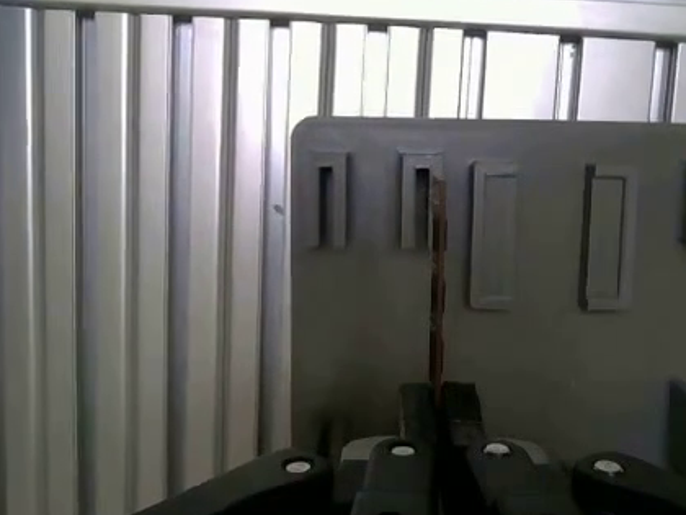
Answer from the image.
Input: Check whether the distance from the camera to the grey holder plate seen at (x=579, y=373) is below 100 millimetres. Yes or no?
Output: No.
Input: From where this photo was taken, how far away is the point at (x=85, y=97), in millimeters?
Output: Around 272 millimetres.
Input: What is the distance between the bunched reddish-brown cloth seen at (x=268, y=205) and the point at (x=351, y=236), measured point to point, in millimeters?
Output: Can't see any bunched reddish-brown cloth.
Input: Distance from the point at (x=402, y=167) to the point at (x=92, y=35), in millimeters?
Output: Around 141 millimetres.
